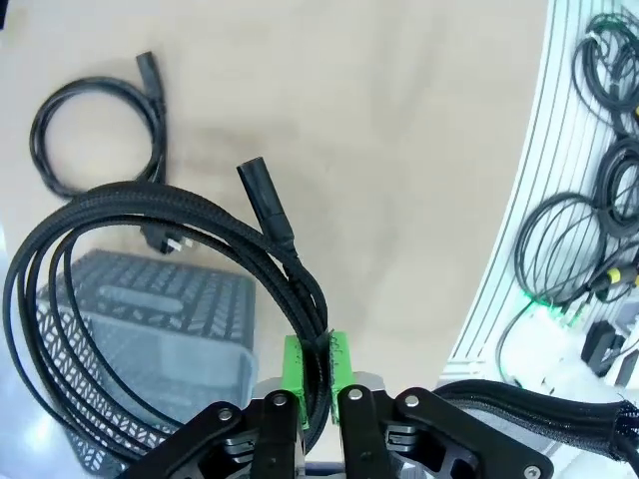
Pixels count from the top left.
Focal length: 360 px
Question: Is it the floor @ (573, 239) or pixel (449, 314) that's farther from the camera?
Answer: Comparing pixel (449, 314) and the floor @ (573, 239), the more distant object is the floor @ (573, 239).

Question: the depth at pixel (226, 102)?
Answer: By my estimate, pixel (226, 102) is 30.0 centimetres from the camera.

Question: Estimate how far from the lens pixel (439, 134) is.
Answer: In this image, the depth of pixel (439, 134) is roughly 33.1 centimetres.

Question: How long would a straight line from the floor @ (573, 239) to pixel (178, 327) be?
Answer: A string stretched from the floor @ (573, 239) to pixel (178, 327) would measure 68.0 centimetres.

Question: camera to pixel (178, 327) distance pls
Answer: Seen from the camera, pixel (178, 327) lies at a depth of 25.9 centimetres.

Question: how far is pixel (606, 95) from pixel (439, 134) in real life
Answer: The direct distance between pixel (439, 134) and pixel (606, 95) works out to 42.4 centimetres.

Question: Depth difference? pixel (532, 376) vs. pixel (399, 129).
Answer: The depth gap between pixel (399, 129) and the farther pixel (532, 376) is 25.5 centimetres.

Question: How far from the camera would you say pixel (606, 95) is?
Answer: Seen from the camera, pixel (606, 95) lies at a depth of 44.3 centimetres.

